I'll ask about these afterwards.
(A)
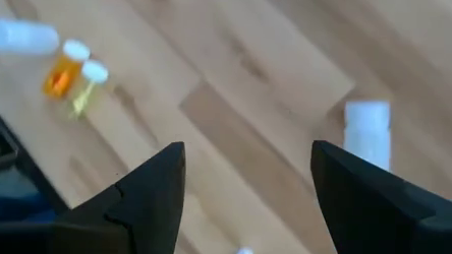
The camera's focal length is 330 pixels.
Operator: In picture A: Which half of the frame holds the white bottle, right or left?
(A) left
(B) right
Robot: (A)
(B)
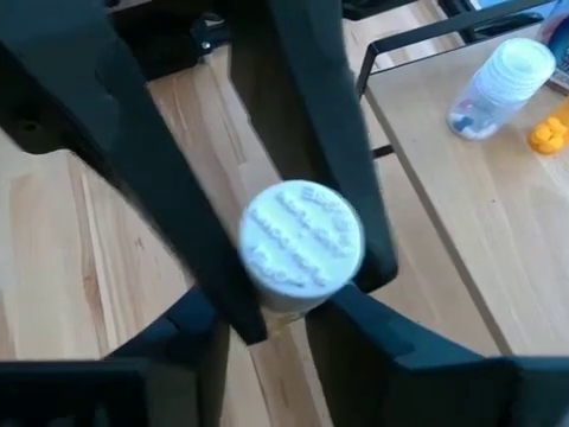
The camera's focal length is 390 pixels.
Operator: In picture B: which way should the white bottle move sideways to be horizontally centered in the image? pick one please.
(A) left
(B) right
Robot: (A)
